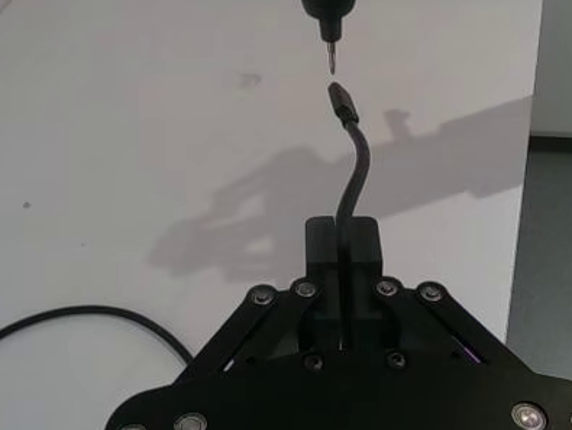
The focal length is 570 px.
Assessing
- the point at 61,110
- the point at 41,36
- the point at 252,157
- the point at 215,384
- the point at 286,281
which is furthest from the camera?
the point at 41,36

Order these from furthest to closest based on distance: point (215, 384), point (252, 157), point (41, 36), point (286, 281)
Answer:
1. point (41, 36)
2. point (252, 157)
3. point (286, 281)
4. point (215, 384)

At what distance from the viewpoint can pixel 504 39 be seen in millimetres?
400

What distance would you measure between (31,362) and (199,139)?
0.18m

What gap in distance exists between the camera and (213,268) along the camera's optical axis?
1.171ft

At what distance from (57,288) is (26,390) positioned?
6.4 centimetres

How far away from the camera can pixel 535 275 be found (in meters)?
1.16

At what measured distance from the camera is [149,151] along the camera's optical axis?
42.3cm

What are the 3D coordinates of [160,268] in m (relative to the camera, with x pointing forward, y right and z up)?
(0.367, -0.079, -0.034)

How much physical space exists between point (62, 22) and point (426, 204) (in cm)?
39.2

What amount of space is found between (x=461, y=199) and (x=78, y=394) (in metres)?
0.25

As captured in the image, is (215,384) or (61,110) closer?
(215,384)

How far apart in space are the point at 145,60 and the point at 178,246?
191 mm

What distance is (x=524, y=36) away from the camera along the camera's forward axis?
1.304ft

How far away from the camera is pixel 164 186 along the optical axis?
15.83 inches

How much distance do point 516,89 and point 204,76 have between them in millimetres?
234

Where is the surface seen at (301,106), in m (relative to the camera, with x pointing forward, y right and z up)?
(0.410, 0.012, 0.078)

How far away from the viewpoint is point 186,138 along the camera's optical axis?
42.2 cm

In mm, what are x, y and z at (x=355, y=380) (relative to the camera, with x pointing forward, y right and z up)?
(107, 13, -31)

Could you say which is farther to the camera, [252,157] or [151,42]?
[151,42]

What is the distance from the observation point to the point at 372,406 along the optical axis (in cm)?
10.2

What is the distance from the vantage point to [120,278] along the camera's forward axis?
0.37 meters

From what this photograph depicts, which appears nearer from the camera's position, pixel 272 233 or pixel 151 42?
pixel 272 233
